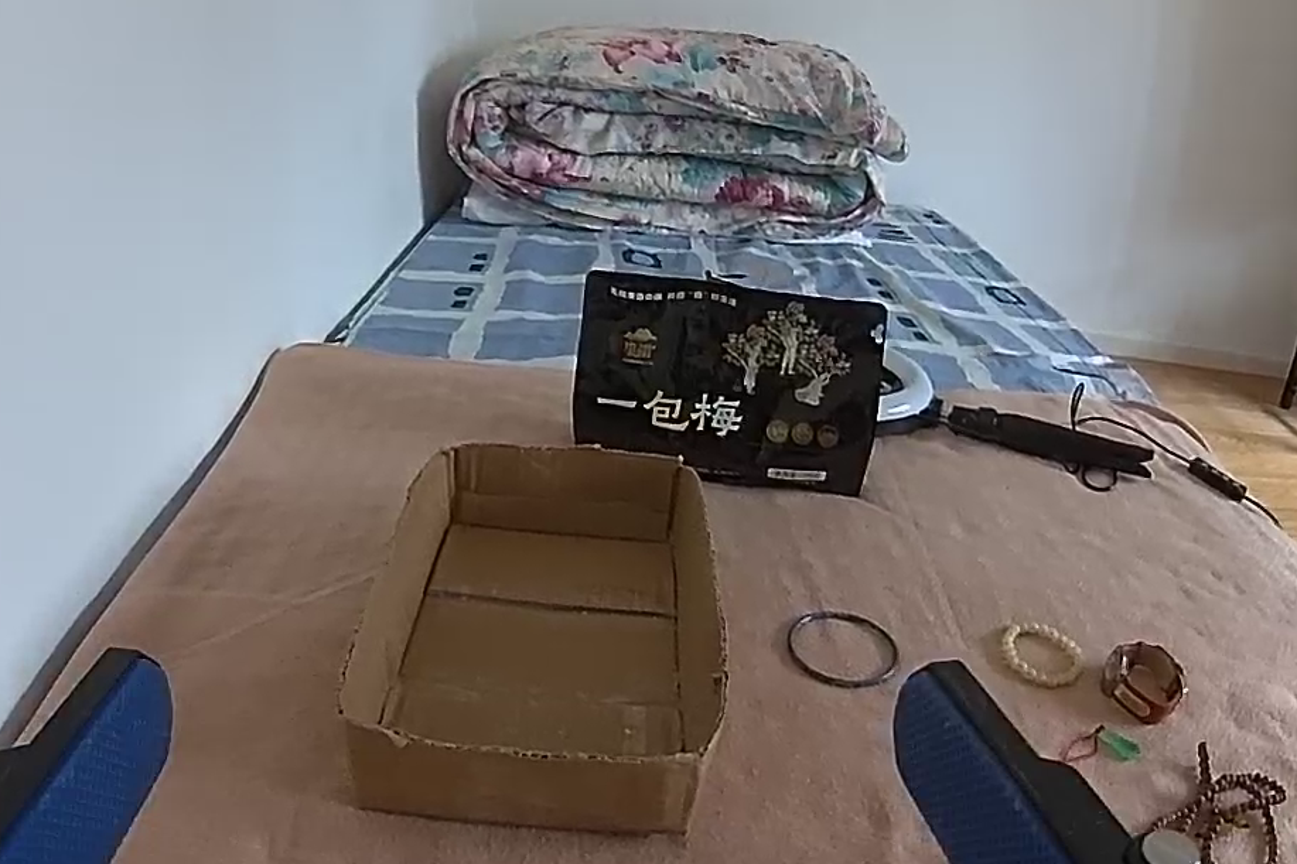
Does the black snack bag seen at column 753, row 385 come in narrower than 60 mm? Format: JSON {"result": false}
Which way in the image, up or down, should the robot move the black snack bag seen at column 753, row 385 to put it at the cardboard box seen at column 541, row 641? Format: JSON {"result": "down"}
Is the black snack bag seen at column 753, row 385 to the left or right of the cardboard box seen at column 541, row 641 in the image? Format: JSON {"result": "right"}
